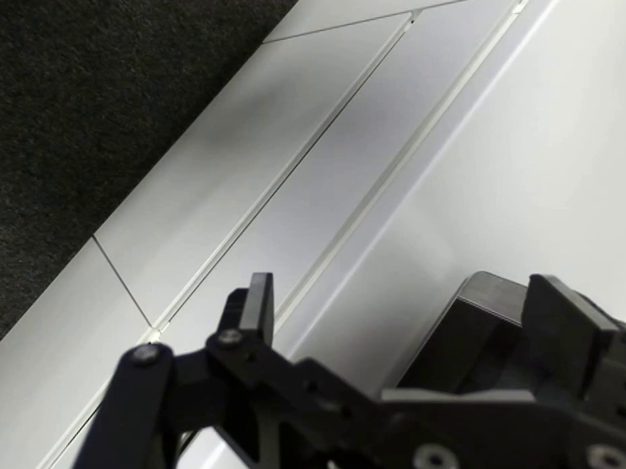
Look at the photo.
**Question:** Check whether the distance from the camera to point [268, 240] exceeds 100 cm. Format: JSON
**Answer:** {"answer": false}

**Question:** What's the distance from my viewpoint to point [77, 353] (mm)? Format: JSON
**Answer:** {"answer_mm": 805}

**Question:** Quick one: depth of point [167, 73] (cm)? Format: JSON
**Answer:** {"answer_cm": 124.4}

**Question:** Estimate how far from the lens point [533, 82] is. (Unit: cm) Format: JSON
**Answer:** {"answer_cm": 48.6}

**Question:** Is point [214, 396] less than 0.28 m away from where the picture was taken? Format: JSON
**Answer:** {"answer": true}

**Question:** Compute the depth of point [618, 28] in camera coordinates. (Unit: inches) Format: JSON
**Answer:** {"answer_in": 20.7}

